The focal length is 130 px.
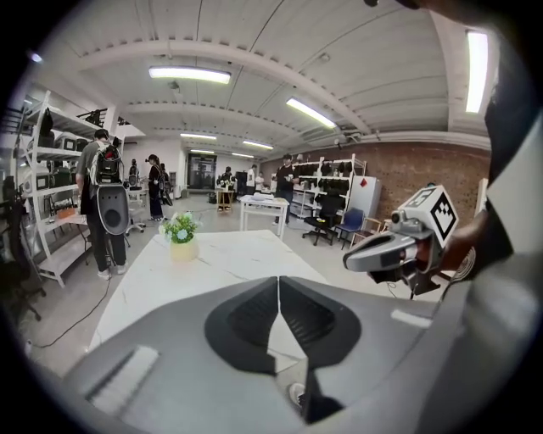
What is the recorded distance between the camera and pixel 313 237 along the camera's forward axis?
110.13 inches

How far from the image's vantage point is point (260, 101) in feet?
7.40

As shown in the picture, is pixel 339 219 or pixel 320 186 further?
pixel 320 186

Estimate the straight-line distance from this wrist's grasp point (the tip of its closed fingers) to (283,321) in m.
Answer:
0.26

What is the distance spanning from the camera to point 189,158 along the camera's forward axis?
5.08 meters

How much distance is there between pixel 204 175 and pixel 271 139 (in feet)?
11.30

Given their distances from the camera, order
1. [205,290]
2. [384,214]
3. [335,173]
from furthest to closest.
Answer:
[335,173], [384,214], [205,290]

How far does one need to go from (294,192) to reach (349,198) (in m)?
2.10

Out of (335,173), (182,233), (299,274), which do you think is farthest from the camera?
(335,173)

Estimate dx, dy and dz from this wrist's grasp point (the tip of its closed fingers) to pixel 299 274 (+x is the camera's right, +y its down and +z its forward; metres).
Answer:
(0.095, 0.174, 0.342)

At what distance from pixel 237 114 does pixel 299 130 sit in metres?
1.91

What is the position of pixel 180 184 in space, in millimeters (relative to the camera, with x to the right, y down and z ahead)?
(-4356, -1429, 5143)

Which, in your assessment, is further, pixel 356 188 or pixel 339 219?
pixel 339 219

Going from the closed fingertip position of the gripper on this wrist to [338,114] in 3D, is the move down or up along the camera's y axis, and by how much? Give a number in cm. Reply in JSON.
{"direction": "up", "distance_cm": 232.0}

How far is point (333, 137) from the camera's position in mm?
3018

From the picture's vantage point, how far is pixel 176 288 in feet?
0.95

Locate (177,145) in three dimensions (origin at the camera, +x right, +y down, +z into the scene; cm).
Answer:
(-393.8, -287.9, 415.8)

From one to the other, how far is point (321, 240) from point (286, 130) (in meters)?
3.39

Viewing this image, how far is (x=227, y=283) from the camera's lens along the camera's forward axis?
0.36m

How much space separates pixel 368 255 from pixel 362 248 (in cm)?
3.1

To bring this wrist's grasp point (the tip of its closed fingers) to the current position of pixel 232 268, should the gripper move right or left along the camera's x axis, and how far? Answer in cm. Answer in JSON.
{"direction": "left", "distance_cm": 15.9}

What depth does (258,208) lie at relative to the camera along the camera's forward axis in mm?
2395

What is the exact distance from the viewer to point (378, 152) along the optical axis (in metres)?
2.38

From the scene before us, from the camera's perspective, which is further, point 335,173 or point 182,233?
point 335,173

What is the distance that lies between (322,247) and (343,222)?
0.89 meters

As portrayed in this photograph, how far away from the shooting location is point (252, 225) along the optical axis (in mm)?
3063

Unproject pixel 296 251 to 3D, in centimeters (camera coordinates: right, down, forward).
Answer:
(41.1, 63.8, 213.2)
